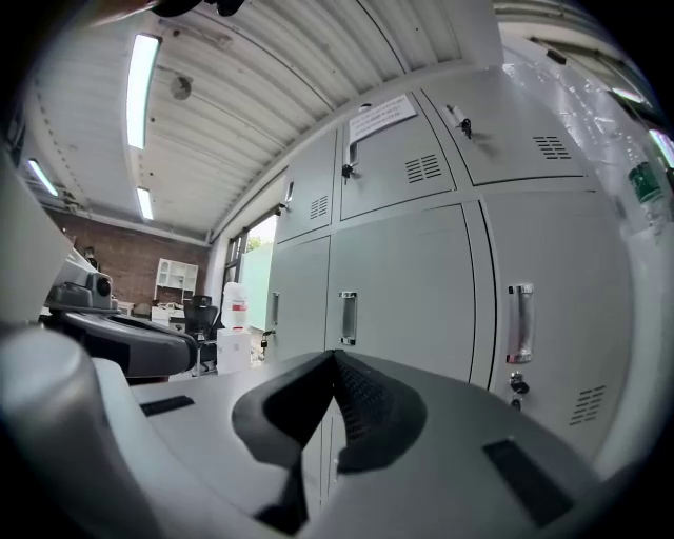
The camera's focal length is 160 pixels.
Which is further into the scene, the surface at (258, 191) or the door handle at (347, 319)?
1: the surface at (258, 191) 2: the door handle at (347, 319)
1: the surface at (258, 191)
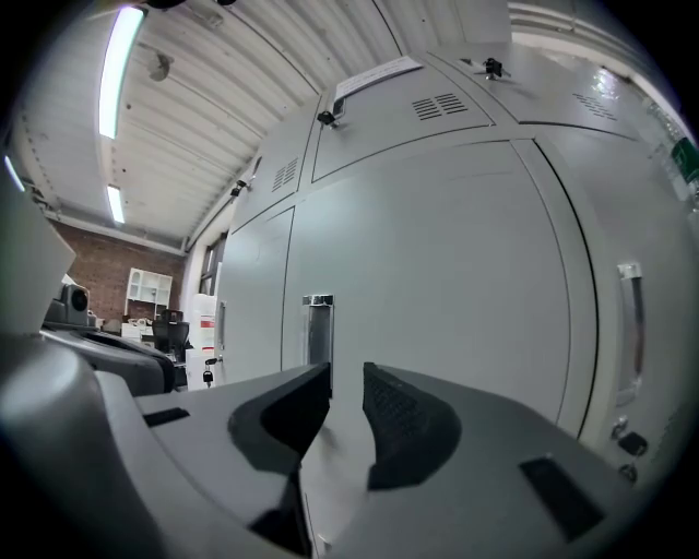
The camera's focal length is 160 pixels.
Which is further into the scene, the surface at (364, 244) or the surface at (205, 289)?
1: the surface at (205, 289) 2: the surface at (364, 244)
1: the surface at (205, 289)
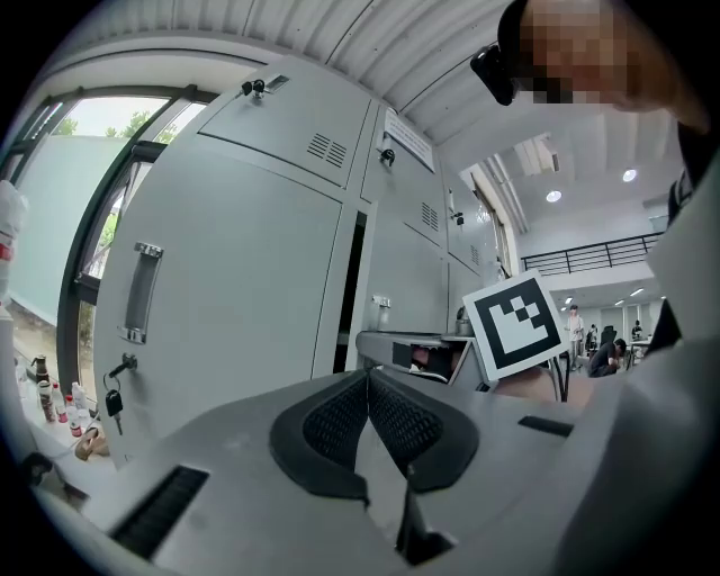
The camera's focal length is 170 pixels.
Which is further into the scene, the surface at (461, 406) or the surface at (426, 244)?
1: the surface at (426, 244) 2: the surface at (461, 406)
1: the surface at (426, 244)
